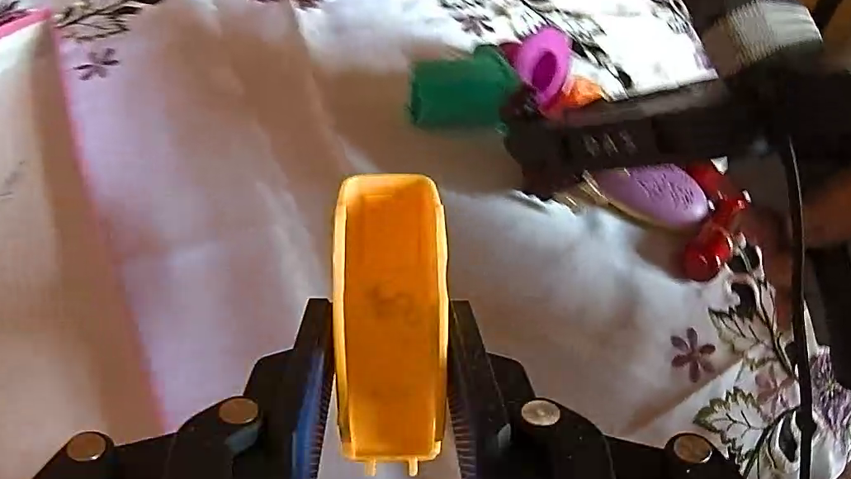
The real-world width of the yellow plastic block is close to 1 inch.
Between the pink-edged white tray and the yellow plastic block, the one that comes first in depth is the yellow plastic block.
